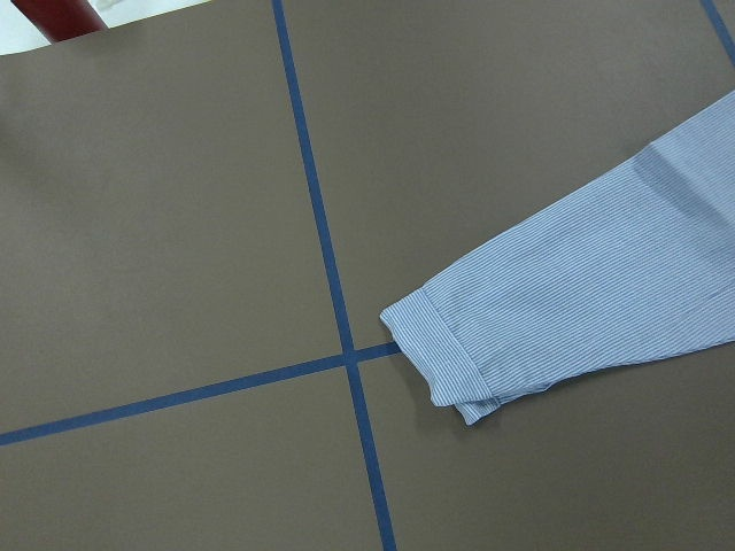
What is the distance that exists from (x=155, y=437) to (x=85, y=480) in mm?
66

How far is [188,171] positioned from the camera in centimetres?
50.5

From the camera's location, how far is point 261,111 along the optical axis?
51.5cm

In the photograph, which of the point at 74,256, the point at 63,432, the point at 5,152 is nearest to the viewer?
the point at 63,432

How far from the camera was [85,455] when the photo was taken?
443 mm

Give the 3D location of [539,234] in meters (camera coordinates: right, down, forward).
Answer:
(0.146, -0.037, 0.455)

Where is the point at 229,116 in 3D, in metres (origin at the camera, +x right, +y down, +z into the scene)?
(-0.135, -0.157, 0.517)

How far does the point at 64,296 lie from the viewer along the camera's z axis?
0.483m

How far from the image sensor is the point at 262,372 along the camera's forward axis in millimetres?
448

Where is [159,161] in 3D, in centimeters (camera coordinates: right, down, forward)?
(-20.0, -11.3, 51.1)

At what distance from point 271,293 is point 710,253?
36.8 cm

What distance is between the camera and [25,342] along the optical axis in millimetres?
475

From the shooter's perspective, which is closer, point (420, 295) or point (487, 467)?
point (487, 467)

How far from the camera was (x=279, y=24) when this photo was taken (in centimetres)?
54.1

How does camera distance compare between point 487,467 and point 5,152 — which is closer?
point 487,467

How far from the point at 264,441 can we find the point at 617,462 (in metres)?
0.274

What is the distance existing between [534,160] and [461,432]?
0.804 feet

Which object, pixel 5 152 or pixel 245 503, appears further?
pixel 5 152

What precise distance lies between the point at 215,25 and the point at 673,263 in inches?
19.27

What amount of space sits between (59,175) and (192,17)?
0.689 ft

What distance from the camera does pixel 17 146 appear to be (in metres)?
0.532

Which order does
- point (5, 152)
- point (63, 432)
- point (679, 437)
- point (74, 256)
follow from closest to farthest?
point (679, 437)
point (63, 432)
point (74, 256)
point (5, 152)

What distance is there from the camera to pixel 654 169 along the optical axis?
18.06 inches
